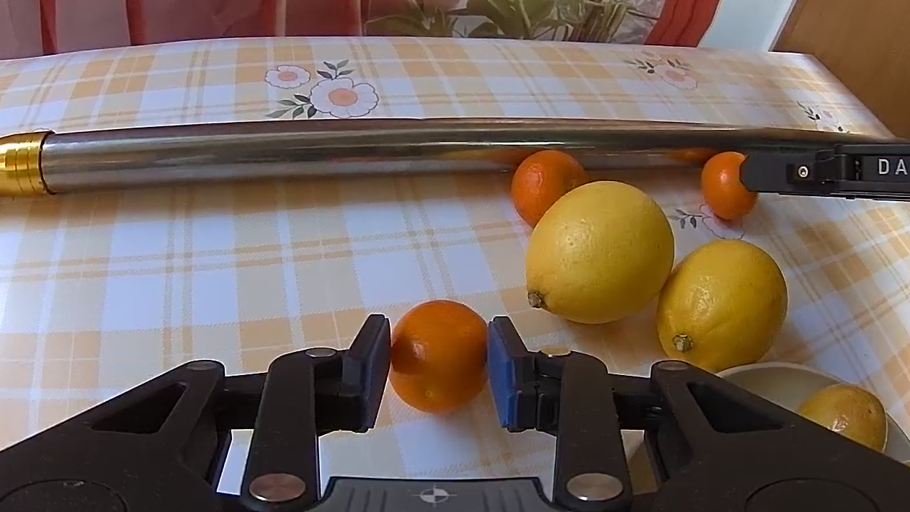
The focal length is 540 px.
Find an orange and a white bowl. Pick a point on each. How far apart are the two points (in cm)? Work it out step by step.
Orange: pixel (439, 355), depth ≈ 14.4 cm
White bowl: pixel (770, 373), depth ≈ 17.9 cm
Offset across the image ≈ 13.7 cm
Depth offset = 17.9 - 14.4 = 3.5 cm
Straight-line distance = sqrt(offset across the image^2 + depth offset^2) = sqrt(13.7^2 + 3.5^2) = 14.1 cm
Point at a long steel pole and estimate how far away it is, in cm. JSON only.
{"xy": [374, 146], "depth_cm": 24.0}
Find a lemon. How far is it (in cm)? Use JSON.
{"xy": [842, 417], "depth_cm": 14.8}
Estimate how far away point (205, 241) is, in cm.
21.3
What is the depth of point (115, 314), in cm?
18.1
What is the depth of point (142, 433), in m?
0.073
